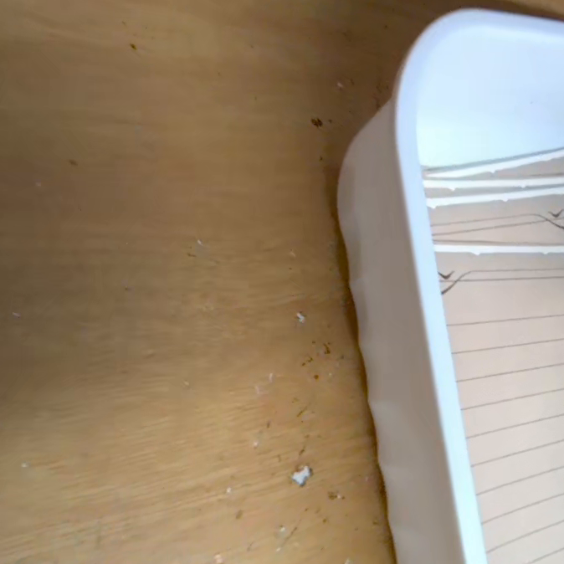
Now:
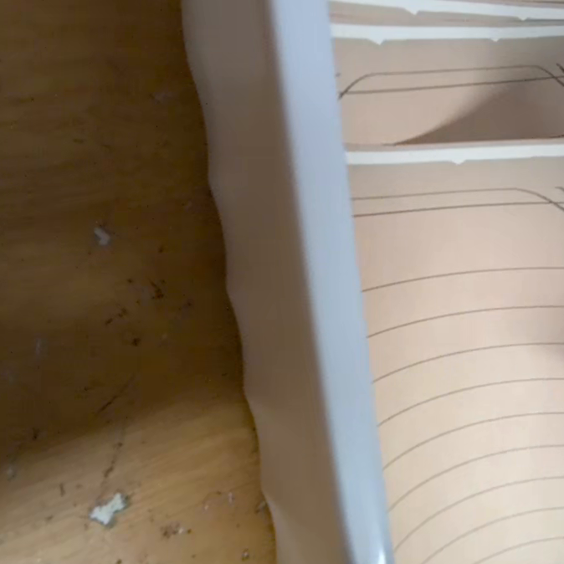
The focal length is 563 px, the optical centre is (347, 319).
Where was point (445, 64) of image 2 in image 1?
[475, 216]
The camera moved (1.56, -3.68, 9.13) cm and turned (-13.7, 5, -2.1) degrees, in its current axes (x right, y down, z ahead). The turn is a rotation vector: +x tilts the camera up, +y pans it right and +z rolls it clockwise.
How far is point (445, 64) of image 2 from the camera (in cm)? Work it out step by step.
In image 1: (475, 216)
Lens distortion: small, but non-square pixels can throw off triangulation
Estimated depth ≈ 15.7 cm
